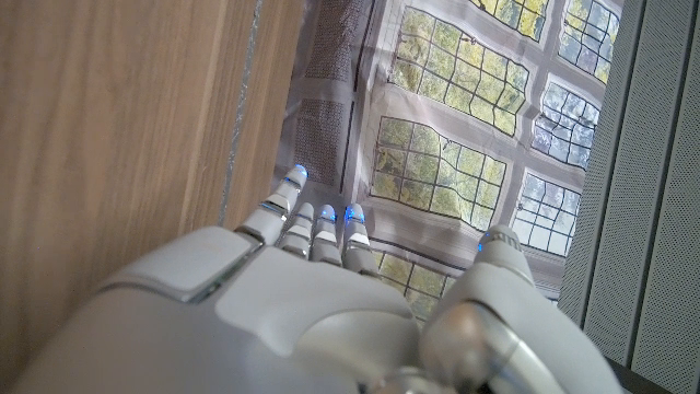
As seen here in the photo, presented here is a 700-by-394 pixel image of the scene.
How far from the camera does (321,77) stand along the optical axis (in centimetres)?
53.1

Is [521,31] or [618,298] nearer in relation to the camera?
[521,31]

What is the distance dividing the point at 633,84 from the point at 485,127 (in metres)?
1.344

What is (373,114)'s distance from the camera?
531 mm

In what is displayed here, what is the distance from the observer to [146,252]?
0.173 metres

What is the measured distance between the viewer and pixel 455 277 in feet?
1.728

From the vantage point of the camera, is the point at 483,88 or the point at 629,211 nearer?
the point at 483,88

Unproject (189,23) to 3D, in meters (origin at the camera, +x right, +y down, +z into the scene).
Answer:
(-0.118, -0.121, 0.174)

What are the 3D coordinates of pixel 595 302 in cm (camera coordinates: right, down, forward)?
(119.2, 44.3, 120.2)

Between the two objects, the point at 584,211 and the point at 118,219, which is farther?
the point at 584,211

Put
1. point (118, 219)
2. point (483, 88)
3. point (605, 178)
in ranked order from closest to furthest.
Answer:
1. point (118, 219)
2. point (483, 88)
3. point (605, 178)

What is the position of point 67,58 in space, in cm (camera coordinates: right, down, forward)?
(-12.0, -5.7, 10.2)

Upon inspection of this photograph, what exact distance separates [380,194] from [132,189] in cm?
46.6

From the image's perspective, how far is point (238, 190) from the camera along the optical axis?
34.6 centimetres

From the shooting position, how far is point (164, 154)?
0.174m

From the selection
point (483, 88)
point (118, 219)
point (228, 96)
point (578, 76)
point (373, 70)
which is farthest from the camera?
point (578, 76)

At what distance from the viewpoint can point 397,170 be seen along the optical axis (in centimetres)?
54.1

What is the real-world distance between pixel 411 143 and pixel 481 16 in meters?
0.332

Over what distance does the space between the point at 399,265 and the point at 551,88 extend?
577 mm

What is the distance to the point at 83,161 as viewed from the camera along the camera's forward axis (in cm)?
11.7

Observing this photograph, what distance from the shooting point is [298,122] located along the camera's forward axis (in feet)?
1.813

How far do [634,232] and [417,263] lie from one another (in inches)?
50.82

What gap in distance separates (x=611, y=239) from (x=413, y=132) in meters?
1.364
